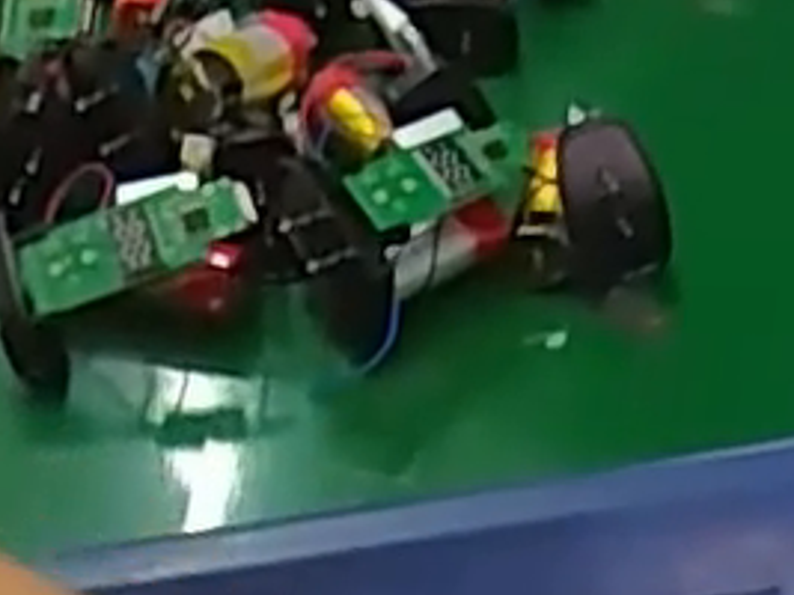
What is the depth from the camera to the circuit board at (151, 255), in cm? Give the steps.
Edges: (18, 282), (253, 202)
Real size across the line of sight ≈ 4.7 cm
Size in pixels = √((253 − 18)² + (282 − 202)²) = 248 px
Focal length ≈ 1830 px
Depth = focal length × real size ÷ size in pixels = 1830 × 4.7 ÷ 248 = 34.7 cm
